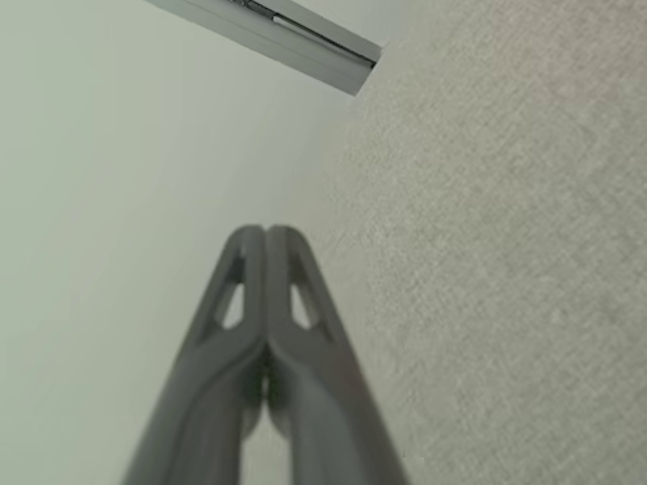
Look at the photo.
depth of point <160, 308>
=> 36.3 in
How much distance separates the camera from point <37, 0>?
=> 25.2 in
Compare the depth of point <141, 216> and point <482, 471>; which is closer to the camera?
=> point <482, 471>
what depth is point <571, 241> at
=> 8.1 in
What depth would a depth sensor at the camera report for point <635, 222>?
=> 7.4 in
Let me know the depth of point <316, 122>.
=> 30.3 in
